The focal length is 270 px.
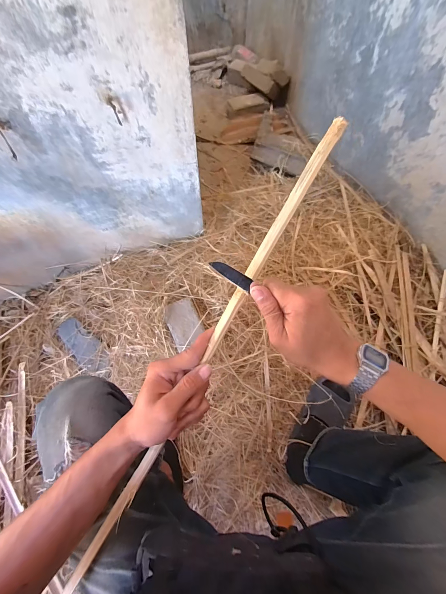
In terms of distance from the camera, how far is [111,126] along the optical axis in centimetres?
66.8

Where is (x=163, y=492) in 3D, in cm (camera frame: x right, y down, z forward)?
(-9.9, 32.4, 42.7)

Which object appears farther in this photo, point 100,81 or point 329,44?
point 329,44

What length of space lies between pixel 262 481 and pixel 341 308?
57.5cm

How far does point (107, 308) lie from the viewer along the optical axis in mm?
951

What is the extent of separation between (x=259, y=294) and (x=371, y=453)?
380 mm

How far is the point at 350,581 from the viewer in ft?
1.094

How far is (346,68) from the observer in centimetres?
111.5

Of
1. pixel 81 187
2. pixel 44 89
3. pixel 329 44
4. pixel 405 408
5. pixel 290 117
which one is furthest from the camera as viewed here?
pixel 290 117

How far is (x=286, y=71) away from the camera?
146.5 centimetres

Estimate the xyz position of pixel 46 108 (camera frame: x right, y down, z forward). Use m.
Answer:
(-0.380, -0.402, 0.595)

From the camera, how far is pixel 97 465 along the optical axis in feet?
0.954

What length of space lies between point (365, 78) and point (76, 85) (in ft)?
3.269

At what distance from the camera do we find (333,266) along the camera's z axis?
2.978ft

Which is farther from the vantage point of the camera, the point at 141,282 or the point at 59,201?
the point at 141,282

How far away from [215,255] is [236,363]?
16.16 inches

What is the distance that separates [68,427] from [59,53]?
66.7cm

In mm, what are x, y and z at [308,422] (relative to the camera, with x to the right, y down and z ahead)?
(231, 346, 727)

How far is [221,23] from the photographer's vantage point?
5.516 ft

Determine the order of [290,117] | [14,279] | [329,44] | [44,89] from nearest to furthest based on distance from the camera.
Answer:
[44,89]
[14,279]
[329,44]
[290,117]

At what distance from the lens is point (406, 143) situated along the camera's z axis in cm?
95.7

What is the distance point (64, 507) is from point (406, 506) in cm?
41.0

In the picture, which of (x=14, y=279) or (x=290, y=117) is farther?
(x=290, y=117)
